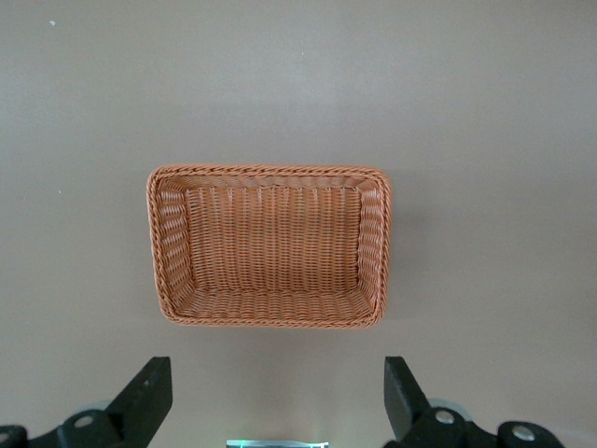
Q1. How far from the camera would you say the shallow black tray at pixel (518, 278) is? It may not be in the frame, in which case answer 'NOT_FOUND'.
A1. NOT_FOUND

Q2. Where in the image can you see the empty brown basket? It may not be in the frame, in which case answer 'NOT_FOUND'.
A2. (269, 245)

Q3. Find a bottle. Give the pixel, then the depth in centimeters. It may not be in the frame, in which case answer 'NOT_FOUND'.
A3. NOT_FOUND

